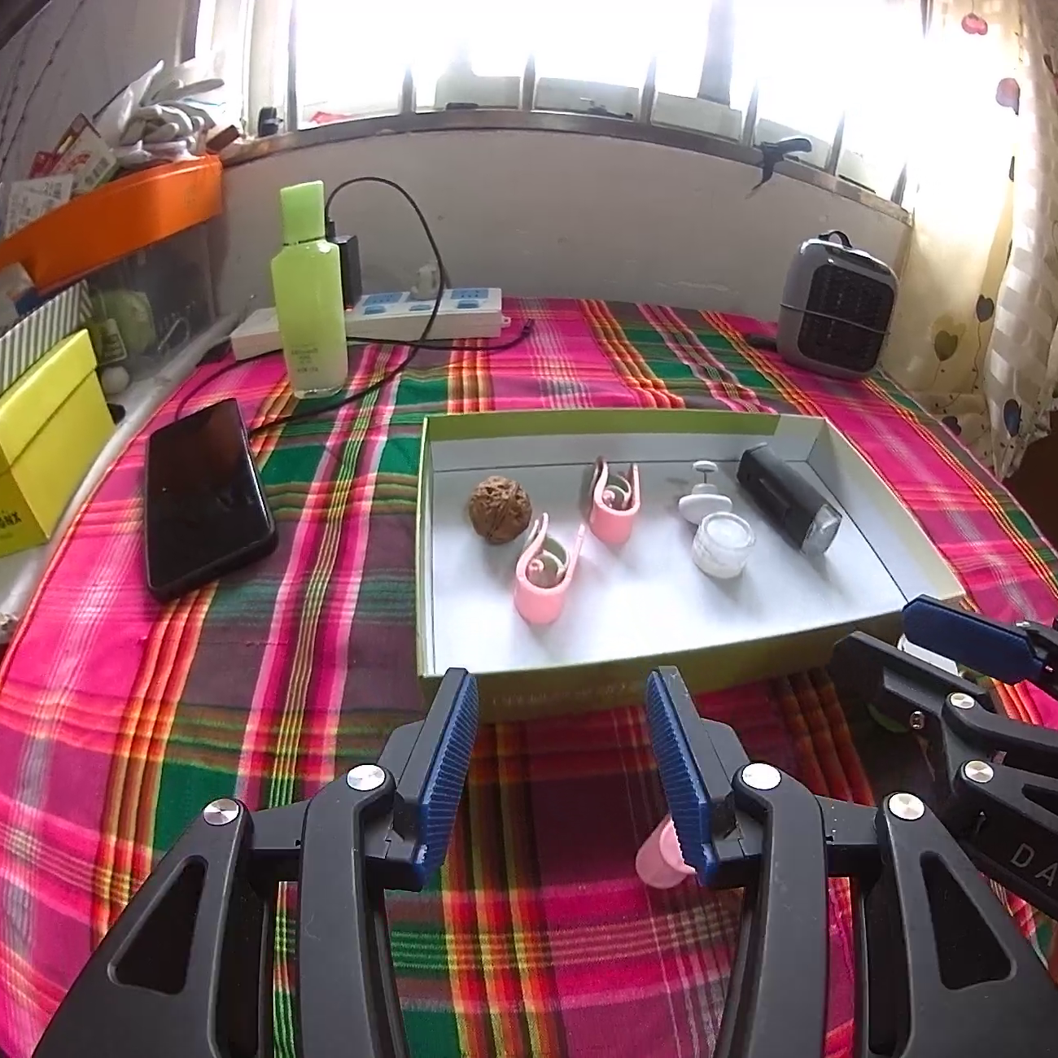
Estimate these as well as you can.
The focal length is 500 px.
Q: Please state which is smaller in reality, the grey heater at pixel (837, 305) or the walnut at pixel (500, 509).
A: the walnut
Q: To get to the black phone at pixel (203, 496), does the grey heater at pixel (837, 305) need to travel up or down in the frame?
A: down
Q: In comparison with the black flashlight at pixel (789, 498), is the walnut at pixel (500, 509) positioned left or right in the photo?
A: left
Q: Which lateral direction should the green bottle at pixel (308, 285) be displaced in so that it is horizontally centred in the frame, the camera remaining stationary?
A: right
